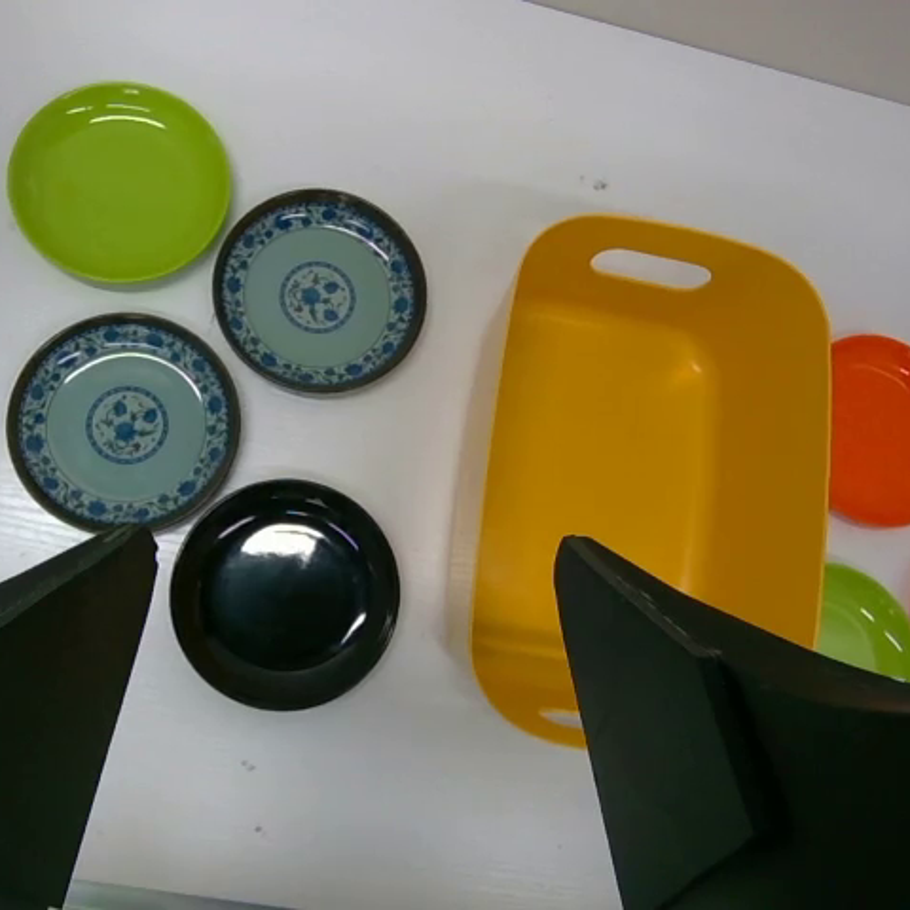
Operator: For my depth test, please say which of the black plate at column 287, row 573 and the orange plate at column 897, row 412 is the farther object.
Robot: orange plate
